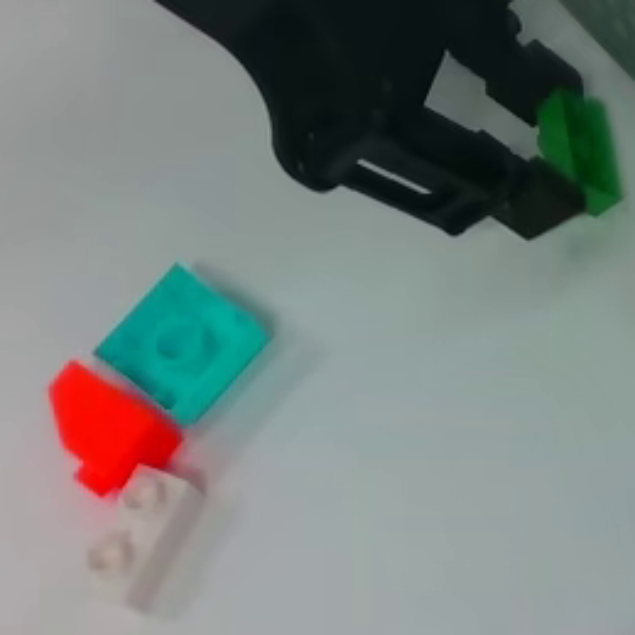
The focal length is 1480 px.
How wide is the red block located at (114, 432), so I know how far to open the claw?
29 mm

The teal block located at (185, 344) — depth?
375 mm

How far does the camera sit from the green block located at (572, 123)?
363 mm

